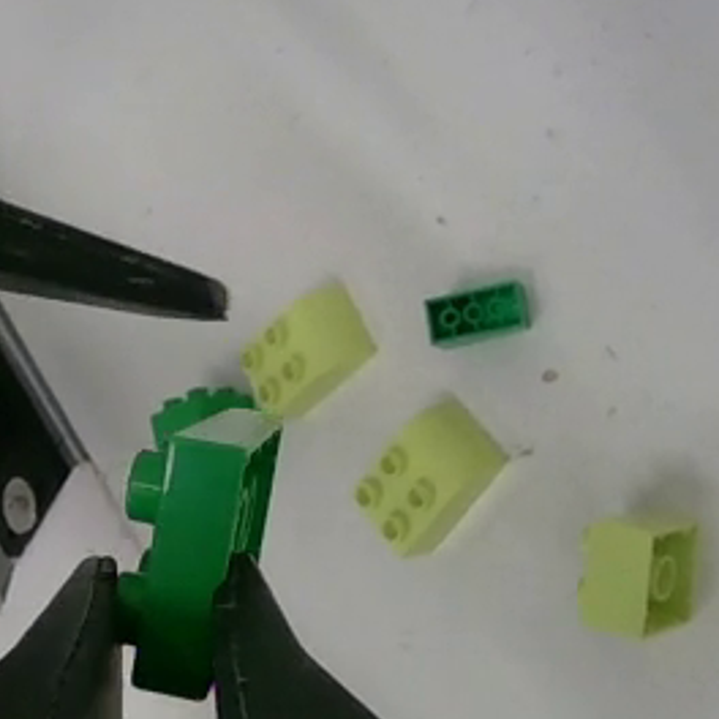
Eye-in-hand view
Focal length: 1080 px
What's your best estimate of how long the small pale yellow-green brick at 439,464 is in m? 0.050
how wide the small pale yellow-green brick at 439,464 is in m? 0.034
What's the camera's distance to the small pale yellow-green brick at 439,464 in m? 0.365
